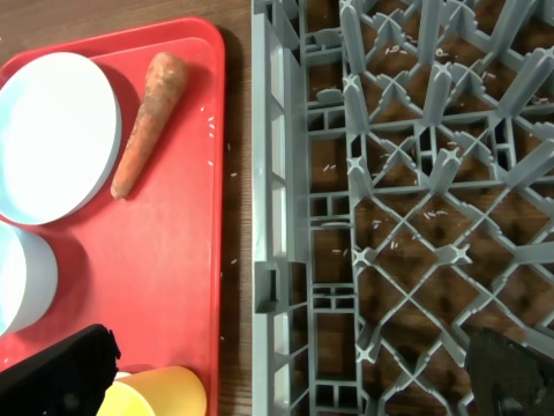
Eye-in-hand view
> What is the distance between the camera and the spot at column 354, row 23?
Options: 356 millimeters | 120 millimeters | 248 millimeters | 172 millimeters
248 millimeters
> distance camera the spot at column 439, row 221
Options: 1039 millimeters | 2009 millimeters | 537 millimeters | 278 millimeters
278 millimeters
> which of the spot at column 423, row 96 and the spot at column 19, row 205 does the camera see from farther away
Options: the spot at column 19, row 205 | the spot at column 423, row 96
the spot at column 19, row 205
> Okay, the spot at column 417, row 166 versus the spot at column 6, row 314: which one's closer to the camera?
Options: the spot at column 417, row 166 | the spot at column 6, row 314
the spot at column 417, row 166
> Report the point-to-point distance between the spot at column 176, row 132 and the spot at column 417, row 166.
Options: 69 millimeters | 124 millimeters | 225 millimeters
225 millimeters
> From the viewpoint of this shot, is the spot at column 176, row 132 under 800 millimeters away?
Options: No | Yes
Yes
